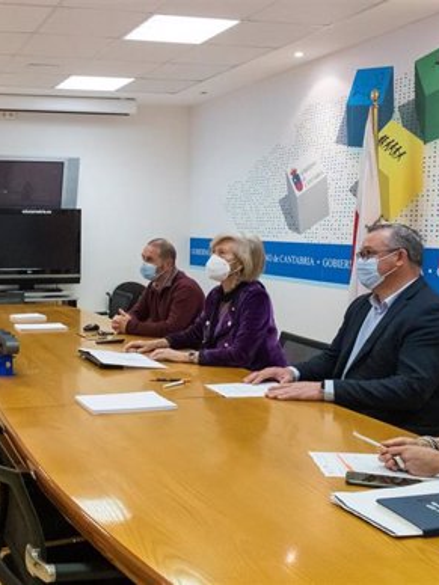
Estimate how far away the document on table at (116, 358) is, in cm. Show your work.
Opposite edges: (80, 355), (164, 365)
True size ~ 37.5 cm
Size in the image = sqrt((164 - 80)**2 + (365 - 355)**2) = 85 px
Focal length ~ 750 px
Depth = focal length * true size / size in the image = 750 * 37.5 / 85 = 330.9 cm
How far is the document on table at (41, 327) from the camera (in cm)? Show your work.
Opposite edges: (14, 328), (67, 326)
True size ~ 31.9 cm
Size in the image = sqrt((67 - 14)**2 + (328 - 326)**2) = 53 px
Depth = focal length * true size / size in the image = 750 * 31.9 / 53 = 451.4 cm
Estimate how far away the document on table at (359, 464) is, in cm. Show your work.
Opposite edges: (322, 474), (425, 478)
True size ~ 25.9 cm
Size in the image = sqrt((425 - 322)**2 + (478 - 474)**2) = 103 px
Depth = focal length * true size / size in the image = 750 * 25.9 / 103 = 188.6 cm
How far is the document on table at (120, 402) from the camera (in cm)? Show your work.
Opposite edges: (79, 404), (168, 400)
True size ~ 30.0 cm
Size in the image = sqrt((168 - 79)**2 + (404 - 400)**2) = 89 px
Depth = focal length * true size / size in the image = 750 * 30.0 / 89 = 252.8 cm
